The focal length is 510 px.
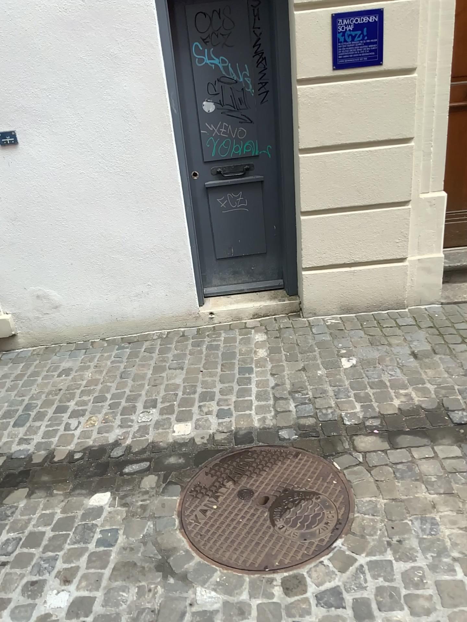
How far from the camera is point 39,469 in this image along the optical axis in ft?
8.14

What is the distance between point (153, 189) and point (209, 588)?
2.25 m

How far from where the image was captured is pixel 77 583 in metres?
1.83

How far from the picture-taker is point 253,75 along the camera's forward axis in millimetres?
3148

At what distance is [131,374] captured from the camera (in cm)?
313

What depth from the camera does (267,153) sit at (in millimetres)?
3346

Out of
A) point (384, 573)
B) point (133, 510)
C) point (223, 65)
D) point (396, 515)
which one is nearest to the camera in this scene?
point (384, 573)

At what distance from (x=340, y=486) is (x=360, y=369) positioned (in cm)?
90

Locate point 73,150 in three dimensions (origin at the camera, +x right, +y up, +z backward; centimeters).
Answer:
(-96, 93, -309)

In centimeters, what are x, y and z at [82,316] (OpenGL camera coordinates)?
(-104, -8, -355)

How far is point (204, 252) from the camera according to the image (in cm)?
362

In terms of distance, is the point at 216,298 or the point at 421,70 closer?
the point at 421,70

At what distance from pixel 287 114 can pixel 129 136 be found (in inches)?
38.4

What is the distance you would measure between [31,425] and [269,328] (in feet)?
5.12

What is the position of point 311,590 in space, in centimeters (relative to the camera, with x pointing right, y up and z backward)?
(26, -95, -169)

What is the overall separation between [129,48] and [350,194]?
1534mm

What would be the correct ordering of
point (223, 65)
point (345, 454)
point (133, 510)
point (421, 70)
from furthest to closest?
1. point (223, 65)
2. point (421, 70)
3. point (345, 454)
4. point (133, 510)

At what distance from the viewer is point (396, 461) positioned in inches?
87.4

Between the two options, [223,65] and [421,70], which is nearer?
[421,70]

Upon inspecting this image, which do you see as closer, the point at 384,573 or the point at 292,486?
the point at 384,573

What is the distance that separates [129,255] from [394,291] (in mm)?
1778

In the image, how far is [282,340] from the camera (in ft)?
10.7

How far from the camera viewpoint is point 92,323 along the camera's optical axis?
3.57 meters
